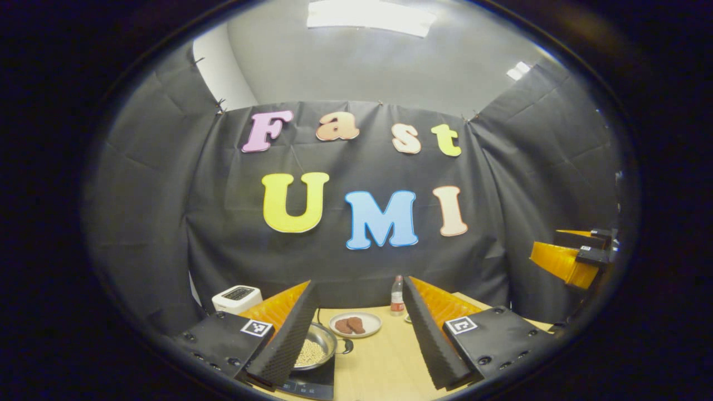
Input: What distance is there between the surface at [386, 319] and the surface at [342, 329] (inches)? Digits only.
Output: 8.2
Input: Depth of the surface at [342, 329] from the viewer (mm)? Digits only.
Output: 532
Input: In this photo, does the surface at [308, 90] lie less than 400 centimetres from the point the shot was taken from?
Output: Yes
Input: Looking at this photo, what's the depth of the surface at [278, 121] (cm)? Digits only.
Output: 103.0
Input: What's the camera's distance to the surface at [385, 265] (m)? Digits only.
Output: 0.848
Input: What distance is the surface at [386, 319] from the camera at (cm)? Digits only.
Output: 61.9
